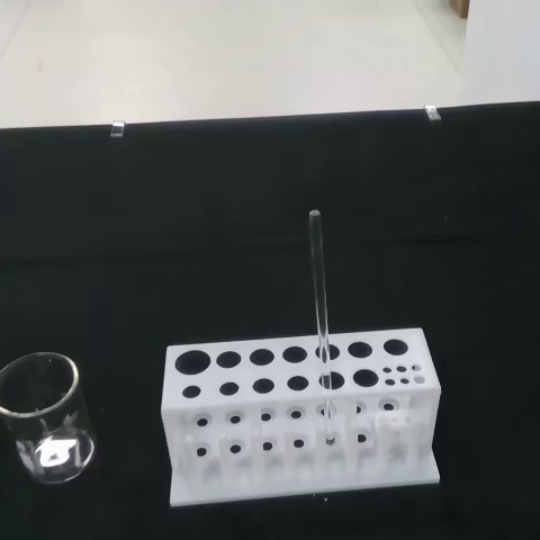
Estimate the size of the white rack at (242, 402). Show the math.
Physical size ~ 22.6 cm
Edges: (164, 426), (437, 402)
Size in pixels = sqrt((437 - 164)**2 + (426 - 402)**2) = 274 px
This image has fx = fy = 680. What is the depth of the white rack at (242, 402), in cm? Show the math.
Distance from the camera = focal length * physical size / size in pixels = 680 * 22.6 / 274 = 56.1 cm
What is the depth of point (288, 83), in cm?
284.8
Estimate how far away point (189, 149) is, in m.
1.036
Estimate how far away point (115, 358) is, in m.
0.709
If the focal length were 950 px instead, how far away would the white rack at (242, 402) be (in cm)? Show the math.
Distance from the camera = focal length * physical size / size in pixels = 950 * 22.6 / 274 = 78.4 cm
